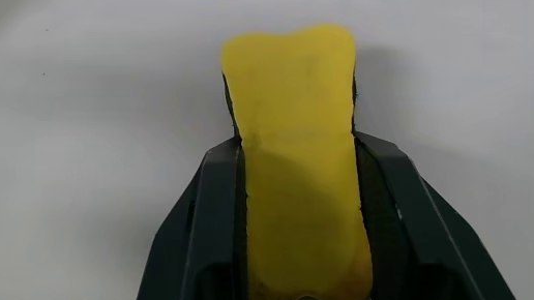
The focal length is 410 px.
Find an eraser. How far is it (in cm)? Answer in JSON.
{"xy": [296, 166], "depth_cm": 8.9}
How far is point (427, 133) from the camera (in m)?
0.118
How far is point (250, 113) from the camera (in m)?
0.097
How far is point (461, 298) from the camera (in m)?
0.061
